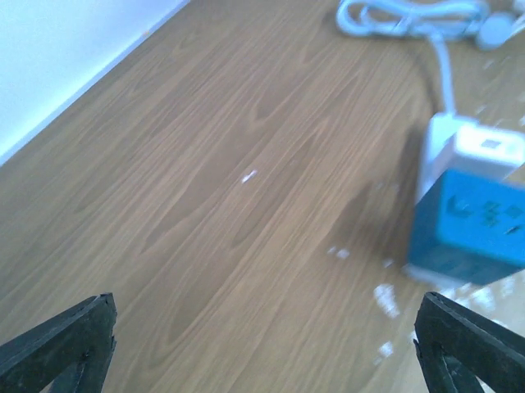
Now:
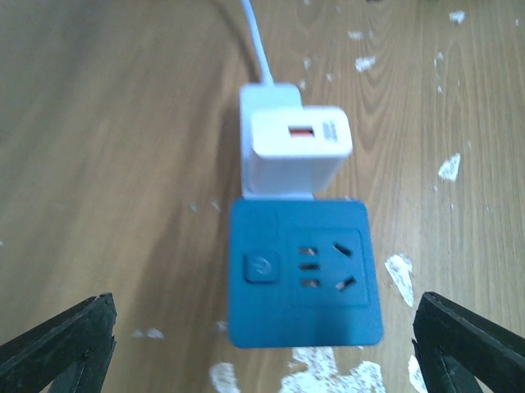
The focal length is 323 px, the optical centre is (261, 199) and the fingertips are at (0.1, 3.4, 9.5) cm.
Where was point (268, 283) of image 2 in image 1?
[464, 215]
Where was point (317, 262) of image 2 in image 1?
[496, 214]
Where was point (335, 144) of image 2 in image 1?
[513, 157]
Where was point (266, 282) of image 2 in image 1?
[463, 214]
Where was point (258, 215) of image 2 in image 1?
[462, 180]
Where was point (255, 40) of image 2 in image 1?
[444, 84]
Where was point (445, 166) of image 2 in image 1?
out of view
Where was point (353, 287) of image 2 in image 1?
[517, 232]
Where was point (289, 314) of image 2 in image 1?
[478, 233]
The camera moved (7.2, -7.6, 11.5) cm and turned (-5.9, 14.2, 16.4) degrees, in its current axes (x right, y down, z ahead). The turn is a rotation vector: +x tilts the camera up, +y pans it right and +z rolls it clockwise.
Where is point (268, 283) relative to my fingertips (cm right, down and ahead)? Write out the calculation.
In image 1: (464, 215)
Lens distortion: small
Without the rotation = (464, 215) rotated by (5.9, -14.2, -16.4) degrees = (360, 141)
Parallax in y = 141 - 283 = -142 px
Pixels from centre = 141 - 199 = -58 px
Depth = (focal length · move down - pixels from centre · move ahead) / parallax = (323 · (-7.6) - (-58) · 11.5) / (-142) = (-2454.8 - (-667)) / (-142) = -1787.8 / (-142) = 12.6 cm
Right of the camera = (x - centre x) · depth / focal length = (268 - 261) · 12.6 / 323 = 0.3 cm
Down from the camera = (y - centre y) · depth / focal length = (283 - 199) · 12.6 / 323 = 3.3 cm
Offset = (right, down, depth) - fingertips = (0.3, 3.3, 12.6) - (0.1, 3.4, 9.5) = (0.2, -0.1, 3.1) cm
If I closed now, would that point be between the fingertips? no
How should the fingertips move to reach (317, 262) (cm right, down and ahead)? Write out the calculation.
In image 1: (496, 214)
Lens distortion: small
Without the rotation = (496, 214) rotated by (5.9, -14.2, -16.4) degrees = (384, 133)
Parallax in y = 133 - 262 = -129 px
Pixels from centre = 133 - 199 = -66 px
Depth = (focal length · move down - pixels from centre · move ahead) / parallax = (323 · (-7.6) - (-66) · 11.5) / (-129) = (-2454.8 - (-759)) / (-129) = -1695.8 / (-129) = 13.1 cm
Right of the camera = (x - centre x) · depth / focal length = (317 - 261) · 13.1 / 323 = 2.3 cm
Down from the camera = (y - centre y) · depth / focal length = (262 - 199) · 13.1 / 323 = 2.6 cm
Offset = (right, down, depth) - fingertips = (2.3, 2.6, 13.1) - (0.1, 3.4, 9.5) = (2.2, -0.8, 3.6) cm
If I closed now, would that point be between the fingertips? no
